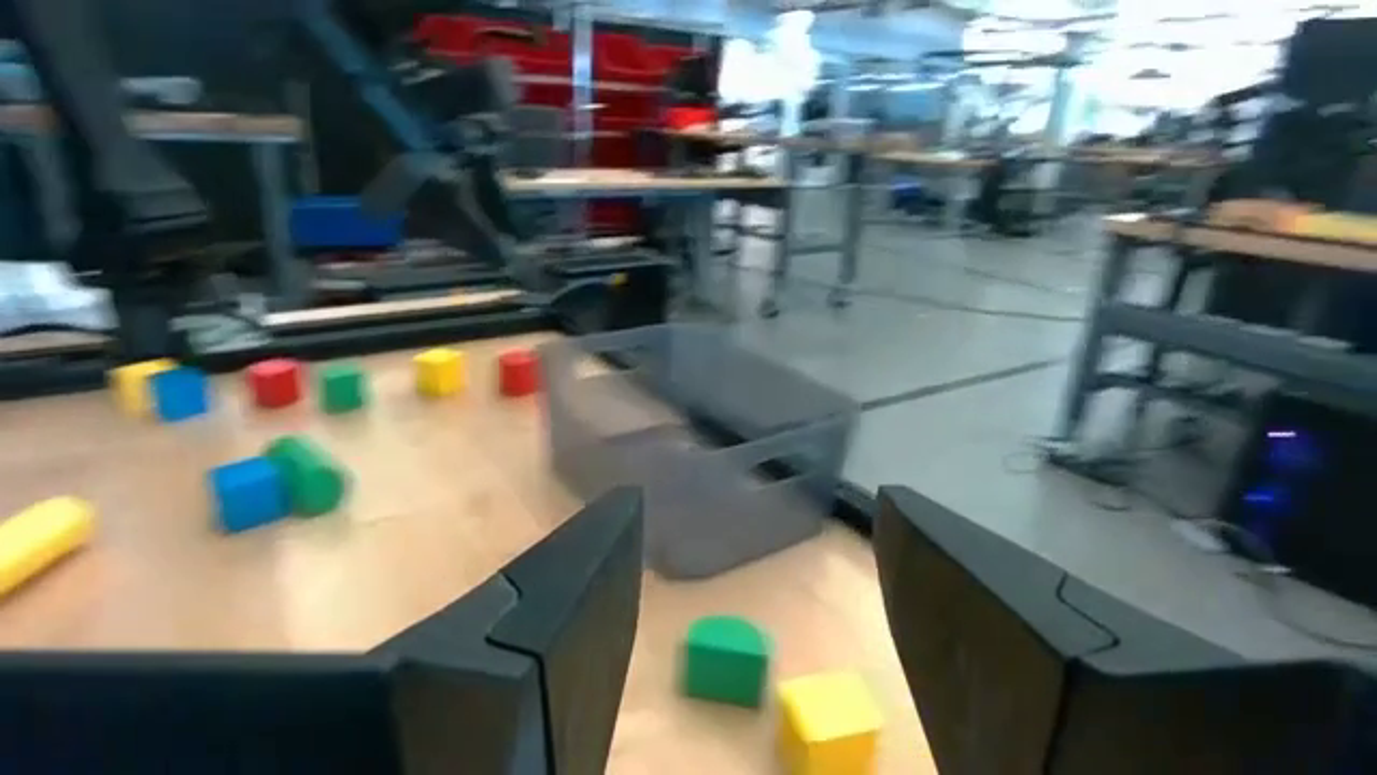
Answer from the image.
I'm trying to figure out which is smaller in real life, the grey bin at <629, 416> or the blue cube at <246, 483>. Which is it? -> blue cube
To get the green block at <724, 668> to the grey bin at <629, 416>, which way does it have to go in the frame: down or up? -> up
In image coordinates, is the grey bin at <629, 416> located right or left of the blue cube at <246, 483>? -> right
